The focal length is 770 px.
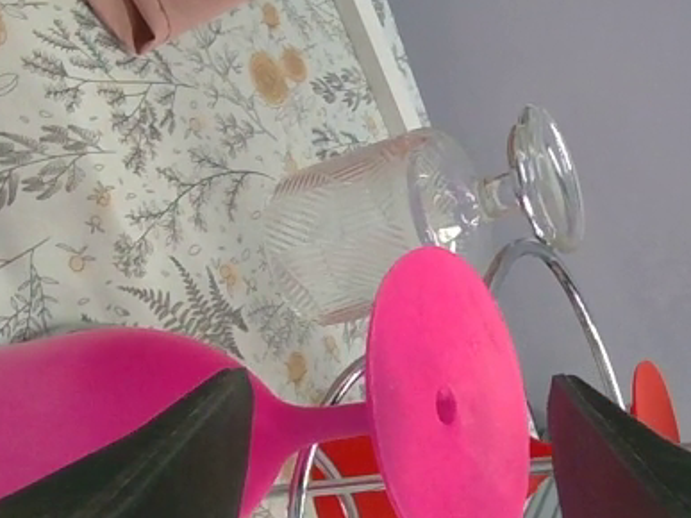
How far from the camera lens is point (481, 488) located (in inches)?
6.93

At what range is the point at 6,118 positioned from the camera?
1.253 ft

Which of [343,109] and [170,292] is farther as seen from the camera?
[343,109]

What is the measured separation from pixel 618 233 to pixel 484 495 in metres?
0.685

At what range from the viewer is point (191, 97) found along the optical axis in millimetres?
495

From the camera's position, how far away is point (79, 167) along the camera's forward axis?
410mm

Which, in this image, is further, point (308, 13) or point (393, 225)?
point (308, 13)

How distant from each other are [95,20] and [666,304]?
0.632 metres

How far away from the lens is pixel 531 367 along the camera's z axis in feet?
2.892

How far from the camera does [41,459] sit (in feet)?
0.683

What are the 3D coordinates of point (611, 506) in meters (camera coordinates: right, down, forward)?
(0.036, 0.033, 0.099)

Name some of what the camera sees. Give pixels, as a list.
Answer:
- pink wine glass (440,388)

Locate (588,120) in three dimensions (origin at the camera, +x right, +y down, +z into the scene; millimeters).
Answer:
(253, -144, 783)

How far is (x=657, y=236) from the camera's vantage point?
0.785 metres

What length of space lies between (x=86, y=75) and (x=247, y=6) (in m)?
0.175

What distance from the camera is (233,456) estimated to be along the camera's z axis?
133mm

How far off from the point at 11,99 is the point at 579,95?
22.43 inches

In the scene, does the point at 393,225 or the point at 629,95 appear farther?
the point at 629,95
